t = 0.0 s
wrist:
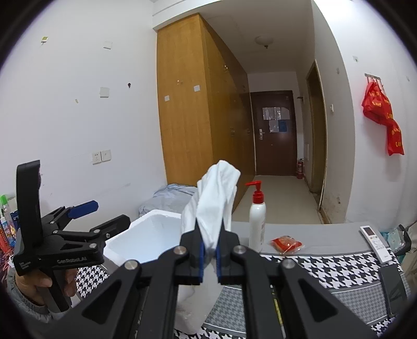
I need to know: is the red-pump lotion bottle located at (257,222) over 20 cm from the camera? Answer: yes
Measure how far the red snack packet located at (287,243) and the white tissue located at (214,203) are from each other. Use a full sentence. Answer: Between the red snack packet located at (287,243) and the white tissue located at (214,203), the distance is 37 cm.
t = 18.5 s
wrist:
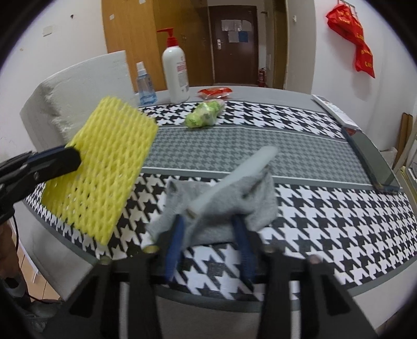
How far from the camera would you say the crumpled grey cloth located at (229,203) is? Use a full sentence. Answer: Measured from the camera, the crumpled grey cloth located at (229,203) is 12 cm away.
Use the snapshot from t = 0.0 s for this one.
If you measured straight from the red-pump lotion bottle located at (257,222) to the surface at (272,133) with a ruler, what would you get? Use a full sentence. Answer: Going straight from the red-pump lotion bottle located at (257,222) to the surface at (272,133) covers 357 cm.
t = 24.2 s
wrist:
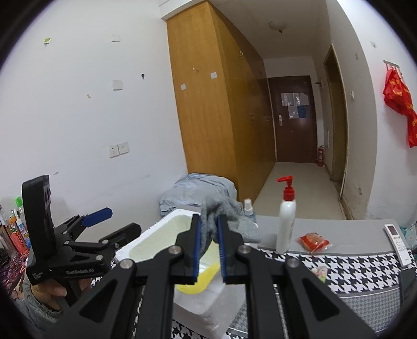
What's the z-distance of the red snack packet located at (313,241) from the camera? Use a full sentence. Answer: Measured from the camera, the red snack packet located at (313,241) is 33 cm away.
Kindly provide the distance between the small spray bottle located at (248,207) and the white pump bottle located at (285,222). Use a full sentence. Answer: The 3D distance between the small spray bottle located at (248,207) and the white pump bottle located at (285,222) comes to 11 cm.
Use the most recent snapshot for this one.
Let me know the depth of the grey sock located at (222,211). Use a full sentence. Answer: From where the picture was taken, the grey sock located at (222,211) is about 12 cm away.
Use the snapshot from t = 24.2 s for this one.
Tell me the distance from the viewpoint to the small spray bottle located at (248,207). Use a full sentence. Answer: The distance between the lens and the small spray bottle located at (248,207) is 40 cm.
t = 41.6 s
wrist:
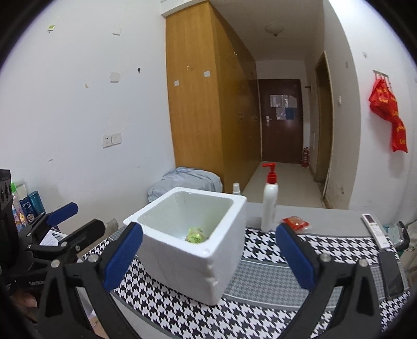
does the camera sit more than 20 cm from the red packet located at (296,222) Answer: yes
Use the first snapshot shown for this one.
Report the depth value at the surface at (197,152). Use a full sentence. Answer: The surface at (197,152) lies at roughly 153 cm from the camera.
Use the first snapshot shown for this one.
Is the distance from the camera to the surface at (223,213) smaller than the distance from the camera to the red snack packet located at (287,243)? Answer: yes
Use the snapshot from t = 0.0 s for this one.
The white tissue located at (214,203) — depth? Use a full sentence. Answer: The white tissue located at (214,203) has a depth from the camera of 11 cm.
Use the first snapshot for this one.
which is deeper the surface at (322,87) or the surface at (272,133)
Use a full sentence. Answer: Of the pair the surface at (322,87) and the surface at (272,133), the one farther out is the surface at (272,133).
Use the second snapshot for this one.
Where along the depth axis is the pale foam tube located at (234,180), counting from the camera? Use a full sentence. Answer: The distance from the camera to the pale foam tube located at (234,180) is 13 cm.
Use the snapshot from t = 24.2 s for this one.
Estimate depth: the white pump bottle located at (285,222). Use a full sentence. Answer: The range from the camera to the white pump bottle located at (285,222) is 32 cm.
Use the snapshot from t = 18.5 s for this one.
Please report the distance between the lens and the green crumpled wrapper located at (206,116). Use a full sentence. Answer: The distance from the camera to the green crumpled wrapper located at (206,116) comes out to 23 cm.
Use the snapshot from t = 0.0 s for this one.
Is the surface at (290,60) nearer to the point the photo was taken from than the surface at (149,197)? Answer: no
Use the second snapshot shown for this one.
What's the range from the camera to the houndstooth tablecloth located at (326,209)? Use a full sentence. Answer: Judging by eye, the houndstooth tablecloth located at (326,209) is 13 cm from the camera.
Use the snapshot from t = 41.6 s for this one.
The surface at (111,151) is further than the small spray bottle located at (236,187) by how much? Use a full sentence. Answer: Depth-wise, the surface at (111,151) exceeds the small spray bottle located at (236,187) by 61 cm.
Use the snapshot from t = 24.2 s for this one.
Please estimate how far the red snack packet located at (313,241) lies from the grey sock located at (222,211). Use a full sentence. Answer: Going straight from the red snack packet located at (313,241) to the grey sock located at (222,211) covers 36 cm.
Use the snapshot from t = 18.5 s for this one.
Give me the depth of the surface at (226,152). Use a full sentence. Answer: The z-distance from the camera to the surface at (226,152) is 20 cm.
